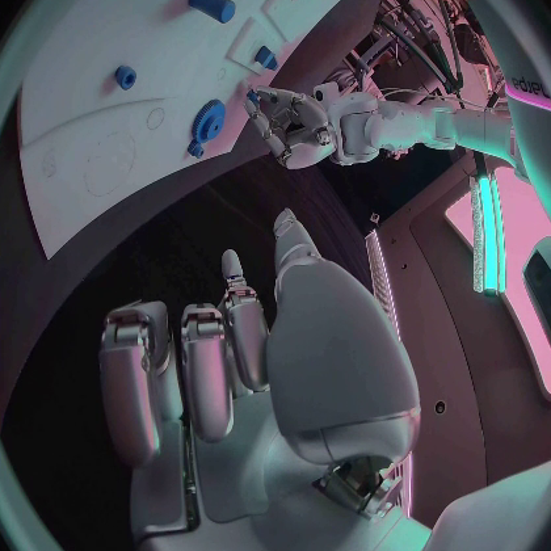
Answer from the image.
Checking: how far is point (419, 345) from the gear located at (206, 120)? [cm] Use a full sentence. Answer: The estimated distance from the gear located at (206, 120) to point (419, 345) is 218.3 cm.
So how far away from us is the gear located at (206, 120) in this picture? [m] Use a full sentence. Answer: The distance from the camera to the gear located at (206, 120) is 0.207 m.
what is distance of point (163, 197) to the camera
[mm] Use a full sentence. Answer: Point (163, 197) appears at a camera distance of 280 mm.
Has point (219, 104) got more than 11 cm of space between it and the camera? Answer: yes
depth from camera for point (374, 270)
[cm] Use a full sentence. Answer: Looking through the camera, point (374, 270) is about 260.8 cm away.
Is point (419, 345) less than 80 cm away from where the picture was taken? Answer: no
